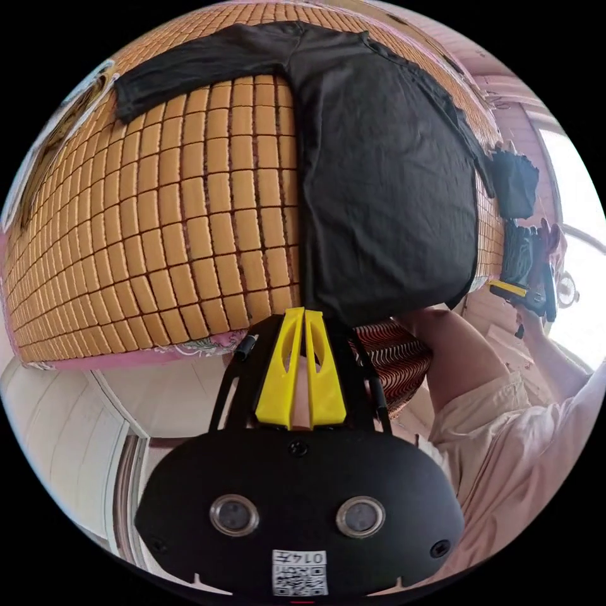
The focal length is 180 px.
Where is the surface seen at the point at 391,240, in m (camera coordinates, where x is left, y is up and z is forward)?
(-0.132, 0.107, 0.245)

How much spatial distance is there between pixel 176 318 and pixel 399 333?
56.1 centimetres

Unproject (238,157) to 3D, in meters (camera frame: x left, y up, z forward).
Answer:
(0.073, 0.168, 0.145)

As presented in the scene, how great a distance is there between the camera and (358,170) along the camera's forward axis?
0.622 feet

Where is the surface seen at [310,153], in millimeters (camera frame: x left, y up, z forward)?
(-6, 182, 161)

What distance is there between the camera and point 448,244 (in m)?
0.301

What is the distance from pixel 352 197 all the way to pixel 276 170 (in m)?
0.103

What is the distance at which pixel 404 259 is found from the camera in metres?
0.268

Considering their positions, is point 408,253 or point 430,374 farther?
point 430,374

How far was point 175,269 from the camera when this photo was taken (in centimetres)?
16.4

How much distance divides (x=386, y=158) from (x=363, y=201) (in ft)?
0.304

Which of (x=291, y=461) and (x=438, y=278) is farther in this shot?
(x=438, y=278)

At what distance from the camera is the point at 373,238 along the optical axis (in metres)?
0.234

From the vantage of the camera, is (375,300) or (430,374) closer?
(375,300)

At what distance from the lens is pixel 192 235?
16.0cm

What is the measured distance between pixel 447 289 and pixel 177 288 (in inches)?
21.50

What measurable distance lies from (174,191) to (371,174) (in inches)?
9.81

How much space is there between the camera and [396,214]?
0.232 m

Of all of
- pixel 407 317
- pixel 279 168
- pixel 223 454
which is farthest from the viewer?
pixel 407 317

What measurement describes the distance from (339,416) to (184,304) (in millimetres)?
203

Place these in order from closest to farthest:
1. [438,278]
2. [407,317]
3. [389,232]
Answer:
[389,232], [438,278], [407,317]

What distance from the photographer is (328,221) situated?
0.671 feet

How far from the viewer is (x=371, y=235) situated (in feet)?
0.760
